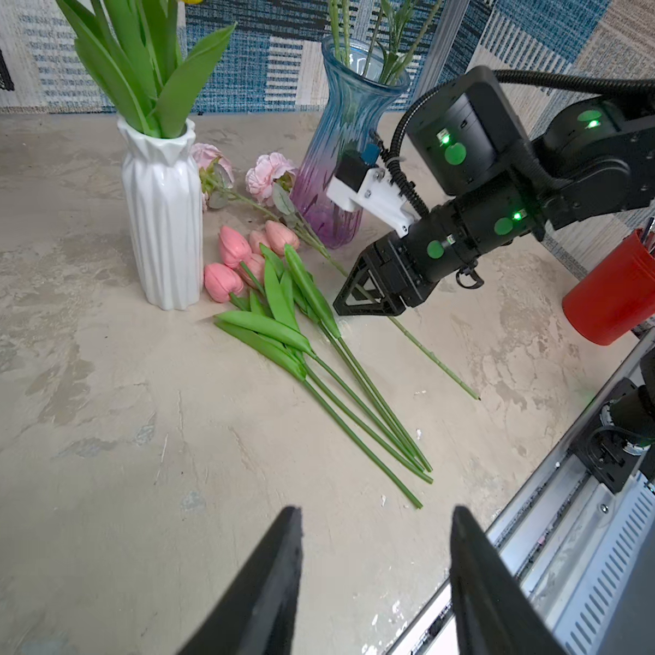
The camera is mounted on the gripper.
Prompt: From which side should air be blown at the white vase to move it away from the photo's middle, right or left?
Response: right

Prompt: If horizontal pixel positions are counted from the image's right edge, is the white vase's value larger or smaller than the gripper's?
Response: larger

